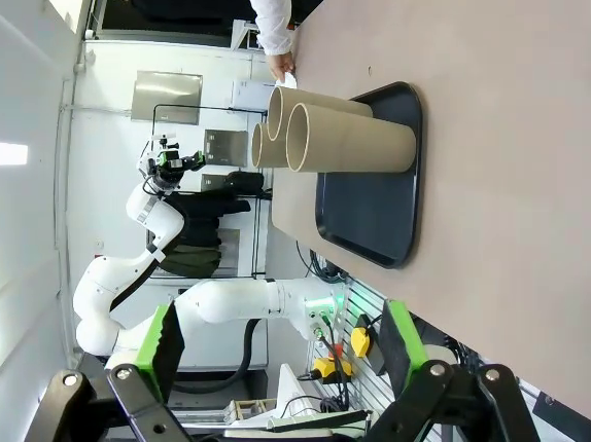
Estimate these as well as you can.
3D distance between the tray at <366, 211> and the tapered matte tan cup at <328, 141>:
213 millimeters
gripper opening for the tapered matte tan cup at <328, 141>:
69 millimeters
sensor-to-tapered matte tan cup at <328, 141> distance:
421 millimeters
